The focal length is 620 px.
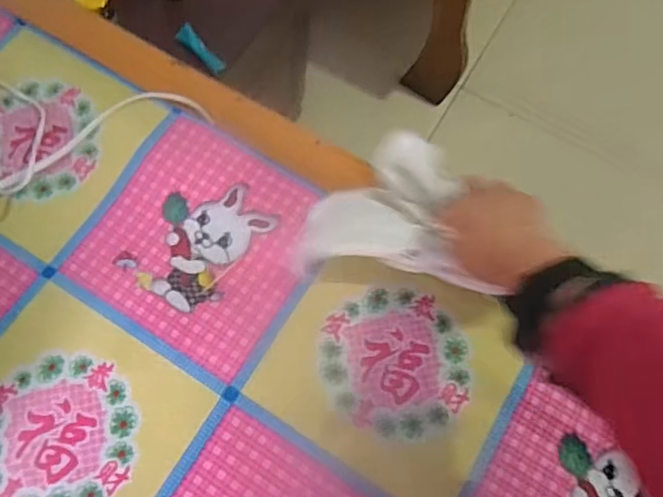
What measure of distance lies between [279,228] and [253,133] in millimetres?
116

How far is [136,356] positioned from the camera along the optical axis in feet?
1.845

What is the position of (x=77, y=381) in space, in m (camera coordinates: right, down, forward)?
(-0.230, 0.119, 0.552)

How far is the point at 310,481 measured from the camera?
547 millimetres

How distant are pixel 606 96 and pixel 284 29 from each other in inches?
50.13

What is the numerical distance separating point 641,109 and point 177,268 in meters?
1.801

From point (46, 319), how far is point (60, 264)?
56mm

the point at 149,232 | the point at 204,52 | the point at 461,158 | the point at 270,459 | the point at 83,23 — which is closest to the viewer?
the point at 270,459

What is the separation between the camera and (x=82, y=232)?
60.7cm

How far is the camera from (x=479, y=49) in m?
1.567

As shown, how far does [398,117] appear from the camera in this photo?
1.468 m

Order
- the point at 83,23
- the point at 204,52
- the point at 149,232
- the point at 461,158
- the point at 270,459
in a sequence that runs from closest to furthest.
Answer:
the point at 270,459, the point at 149,232, the point at 83,23, the point at 204,52, the point at 461,158

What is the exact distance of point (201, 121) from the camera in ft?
2.126

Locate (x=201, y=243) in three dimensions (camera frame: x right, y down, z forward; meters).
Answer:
(-0.132, -0.006, 0.612)

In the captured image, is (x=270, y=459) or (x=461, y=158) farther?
(x=461, y=158)

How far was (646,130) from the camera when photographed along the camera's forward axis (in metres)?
1.961

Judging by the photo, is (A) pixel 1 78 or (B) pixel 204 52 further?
(B) pixel 204 52

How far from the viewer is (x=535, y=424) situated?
583 millimetres

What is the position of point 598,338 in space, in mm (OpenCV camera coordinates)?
(155, 52, 380)

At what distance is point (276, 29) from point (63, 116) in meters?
0.609

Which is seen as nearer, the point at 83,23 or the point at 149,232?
the point at 149,232

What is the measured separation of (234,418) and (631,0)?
74.08 inches

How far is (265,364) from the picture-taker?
0.579m
